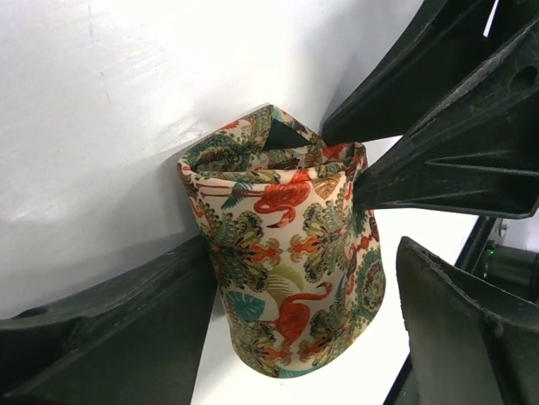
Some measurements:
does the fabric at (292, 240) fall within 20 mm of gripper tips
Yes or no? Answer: No
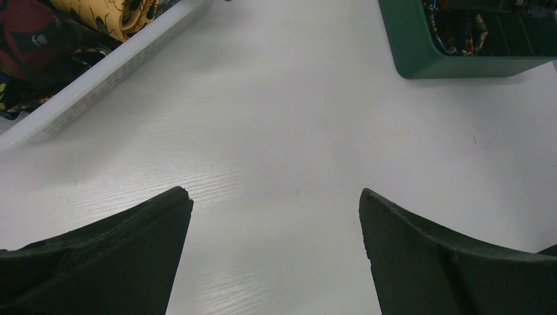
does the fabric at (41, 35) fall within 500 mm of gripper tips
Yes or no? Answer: Yes
